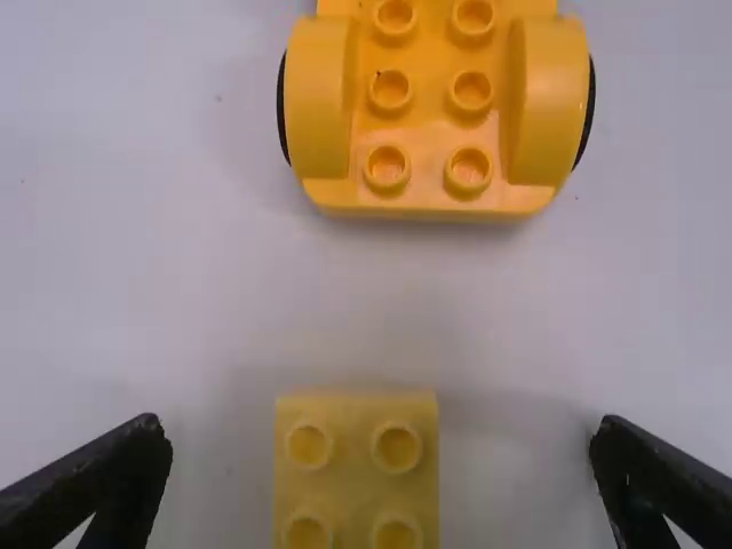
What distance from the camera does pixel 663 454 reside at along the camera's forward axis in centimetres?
7.3

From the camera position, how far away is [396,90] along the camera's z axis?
3.55 inches

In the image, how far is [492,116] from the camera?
0.290 ft

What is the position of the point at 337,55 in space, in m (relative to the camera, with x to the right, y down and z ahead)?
(-0.007, -0.041, 0.081)

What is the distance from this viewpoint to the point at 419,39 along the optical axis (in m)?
0.092

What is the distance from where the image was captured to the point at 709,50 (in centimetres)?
10.9

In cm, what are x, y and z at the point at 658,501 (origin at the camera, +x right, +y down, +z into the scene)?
(4.7, 3.7, 7.4)

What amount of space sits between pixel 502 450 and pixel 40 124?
14.5 cm

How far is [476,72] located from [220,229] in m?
0.070

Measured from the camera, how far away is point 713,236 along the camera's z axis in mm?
104

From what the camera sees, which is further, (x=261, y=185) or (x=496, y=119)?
(x=261, y=185)

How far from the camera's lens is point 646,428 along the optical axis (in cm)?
10.0

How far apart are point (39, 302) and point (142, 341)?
0.098 feet

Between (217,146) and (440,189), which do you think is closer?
(440,189)

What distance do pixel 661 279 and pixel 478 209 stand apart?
5.1cm

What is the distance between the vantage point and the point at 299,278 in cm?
10.9

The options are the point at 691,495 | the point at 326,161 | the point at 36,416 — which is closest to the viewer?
the point at 691,495
